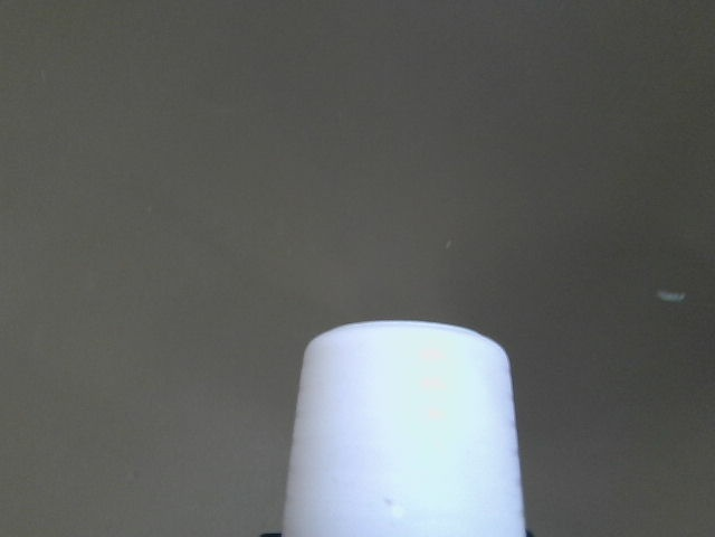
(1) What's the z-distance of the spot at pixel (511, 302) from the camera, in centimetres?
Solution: 20.9 cm
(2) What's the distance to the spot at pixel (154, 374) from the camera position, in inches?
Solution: 8.4 in
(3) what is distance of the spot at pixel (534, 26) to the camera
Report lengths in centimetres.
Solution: 17.5 cm
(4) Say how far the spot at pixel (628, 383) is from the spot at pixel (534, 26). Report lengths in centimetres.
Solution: 15.1 cm
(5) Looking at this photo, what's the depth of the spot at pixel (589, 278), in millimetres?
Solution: 207 mm
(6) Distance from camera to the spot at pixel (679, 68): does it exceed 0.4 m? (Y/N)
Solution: N
